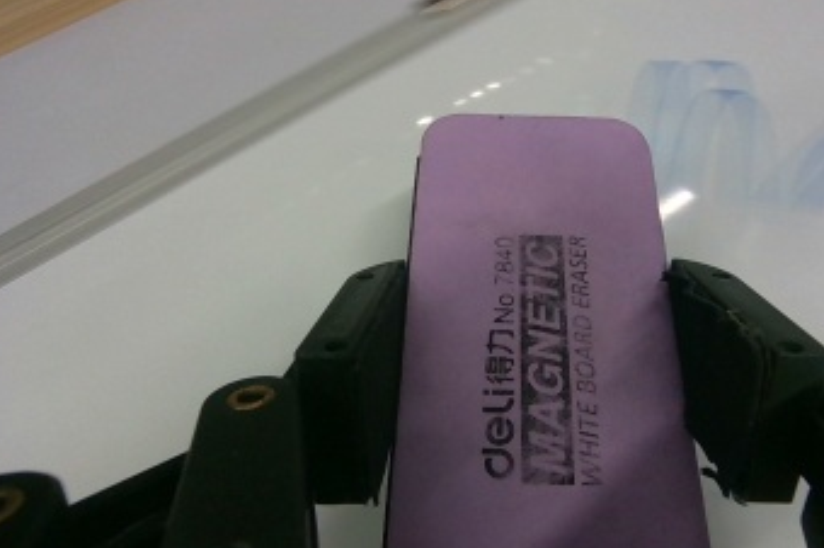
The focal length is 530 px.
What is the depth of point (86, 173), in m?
0.179
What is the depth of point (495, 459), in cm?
7.7
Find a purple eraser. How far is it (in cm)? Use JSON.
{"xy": [546, 483], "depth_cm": 7.6}
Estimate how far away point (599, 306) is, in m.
0.088
